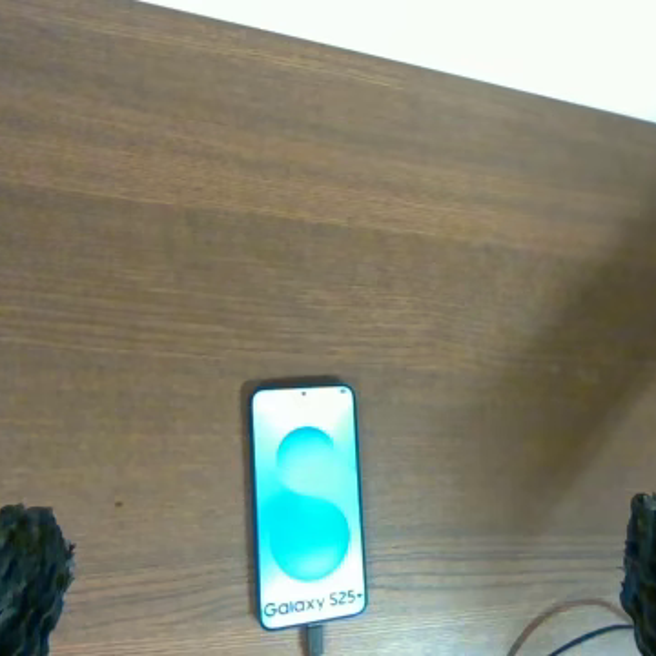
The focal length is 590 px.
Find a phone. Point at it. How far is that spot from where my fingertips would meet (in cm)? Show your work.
Where the fingertips would meet: at (343, 539), depth ≈ 9.5 cm
Phone: at (305, 447), depth ≈ 40.8 cm
Forward = object depth − fingertip depth = 40.8 − 9.5 = 31.3 cm
Right of the fingertips ≈ -2.9 cm
Down from the fingertips ≈ 4.7 cm
Total distance = √(forward² + right² + down²) = √(31.3² + (-2.9)² + 4.7²) = 31.8 cm
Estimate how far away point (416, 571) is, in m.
0.432
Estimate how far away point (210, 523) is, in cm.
38.8
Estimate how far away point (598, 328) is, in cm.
52.3
